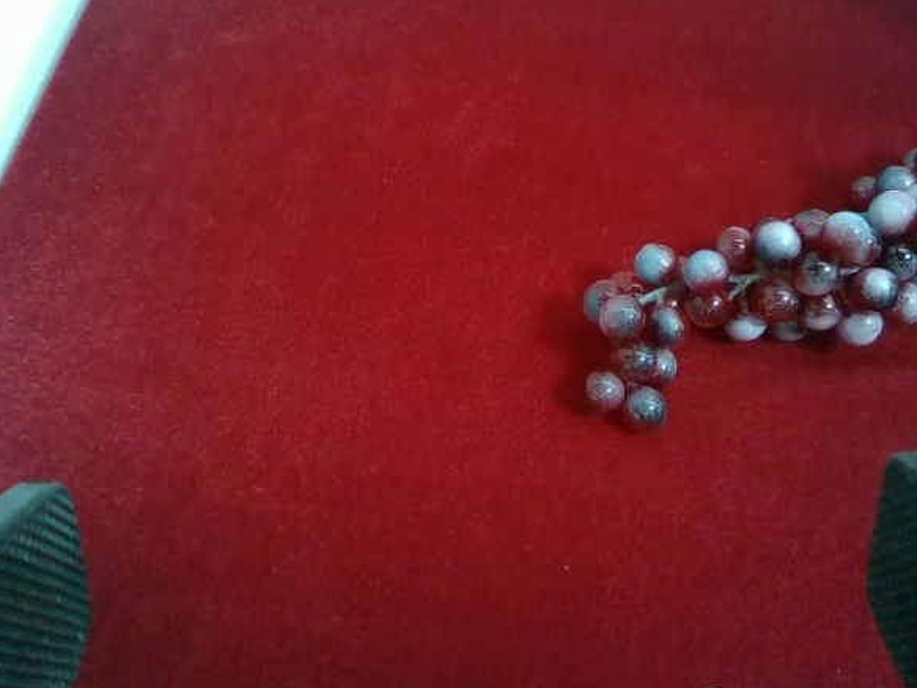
Operator: Along the viewing direction, how far away is the grapes at (776,298)?
(1) 135.6 centimeters
(2) 251.1 centimeters
(3) 73.2 centimeters
(4) 39.5 centimeters
Robot: 4
Operator: Do I correct left or right to get aligned with the grapes at (776,298)?
(1) left
(2) right
Robot: 2
